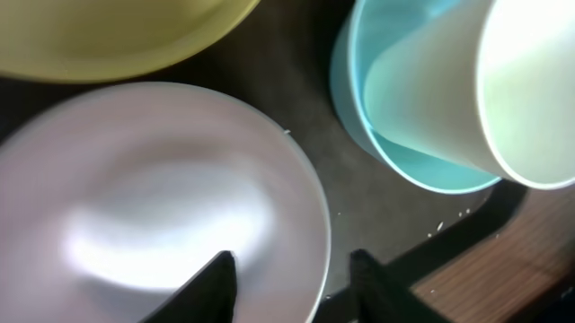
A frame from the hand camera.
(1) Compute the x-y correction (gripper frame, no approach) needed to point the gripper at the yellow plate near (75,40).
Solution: left: 3.6 in, up: 2.5 in
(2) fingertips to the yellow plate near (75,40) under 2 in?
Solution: no
